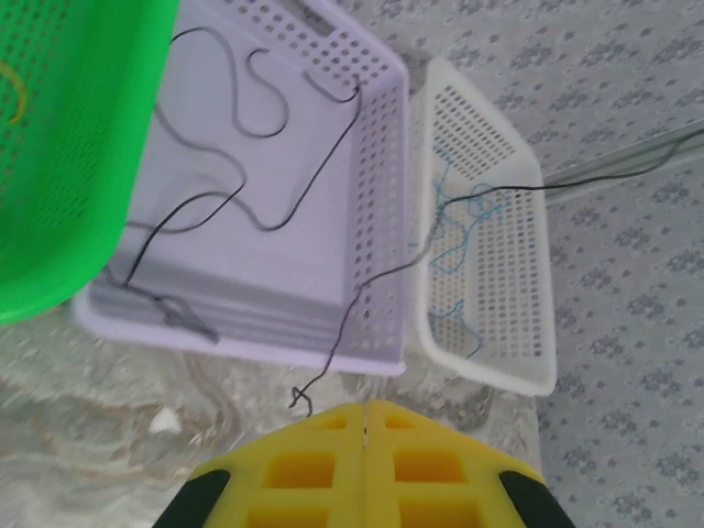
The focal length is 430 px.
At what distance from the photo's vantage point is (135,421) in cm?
29.1

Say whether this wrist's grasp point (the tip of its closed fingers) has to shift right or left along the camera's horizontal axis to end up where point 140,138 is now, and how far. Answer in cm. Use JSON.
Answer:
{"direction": "left", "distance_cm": 12.1}

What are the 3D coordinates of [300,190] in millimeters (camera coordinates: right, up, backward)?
(-57, 74, -435)

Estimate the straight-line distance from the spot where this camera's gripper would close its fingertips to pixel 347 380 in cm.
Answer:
34.3

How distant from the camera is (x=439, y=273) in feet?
1.86

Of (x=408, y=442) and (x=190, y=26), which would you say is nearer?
(x=408, y=442)

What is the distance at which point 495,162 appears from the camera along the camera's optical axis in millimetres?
629

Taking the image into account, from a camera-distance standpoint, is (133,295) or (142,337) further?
(133,295)

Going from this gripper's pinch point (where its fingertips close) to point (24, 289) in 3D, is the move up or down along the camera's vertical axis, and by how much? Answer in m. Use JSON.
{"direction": "up", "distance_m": 0.024}

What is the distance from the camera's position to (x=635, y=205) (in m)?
0.71

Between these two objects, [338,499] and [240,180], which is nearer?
[338,499]

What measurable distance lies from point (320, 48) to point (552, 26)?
0.27 metres

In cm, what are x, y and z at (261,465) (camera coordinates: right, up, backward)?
(-1.5, -3.1, -6.6)

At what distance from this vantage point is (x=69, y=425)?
10.44 inches

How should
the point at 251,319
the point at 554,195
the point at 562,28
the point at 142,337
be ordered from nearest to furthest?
the point at 142,337 → the point at 251,319 → the point at 562,28 → the point at 554,195

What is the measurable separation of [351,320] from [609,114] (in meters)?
0.52

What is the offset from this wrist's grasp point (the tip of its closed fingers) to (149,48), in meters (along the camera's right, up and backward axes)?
(-0.123, 0.161, -0.157)

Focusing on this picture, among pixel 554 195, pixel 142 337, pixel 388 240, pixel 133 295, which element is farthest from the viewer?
pixel 554 195

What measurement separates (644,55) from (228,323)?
0.58 metres

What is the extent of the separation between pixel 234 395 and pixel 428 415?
0.819 feet

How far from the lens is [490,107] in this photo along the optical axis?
549 millimetres

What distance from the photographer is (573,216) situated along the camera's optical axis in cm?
78.7

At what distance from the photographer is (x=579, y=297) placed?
0.75m

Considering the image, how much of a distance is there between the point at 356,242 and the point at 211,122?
17.9 centimetres

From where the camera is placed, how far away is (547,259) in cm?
57.0

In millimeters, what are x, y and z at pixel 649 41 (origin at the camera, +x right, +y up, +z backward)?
(349, 267, -510)

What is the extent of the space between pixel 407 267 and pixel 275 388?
0.513 ft
